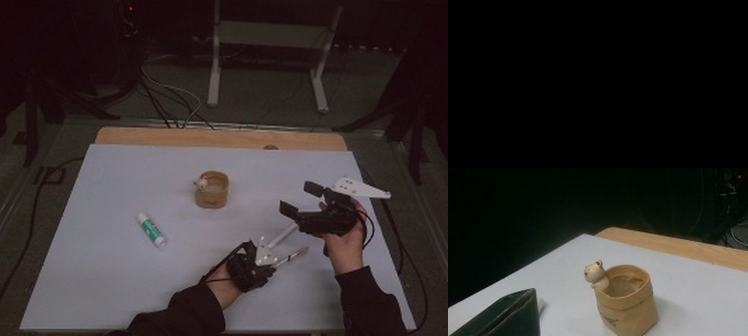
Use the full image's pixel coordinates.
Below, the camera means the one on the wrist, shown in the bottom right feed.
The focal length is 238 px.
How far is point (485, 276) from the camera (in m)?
0.991
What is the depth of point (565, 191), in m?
1.191
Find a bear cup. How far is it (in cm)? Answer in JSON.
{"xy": [624, 300], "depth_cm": 27.8}
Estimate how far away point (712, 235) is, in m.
1.662
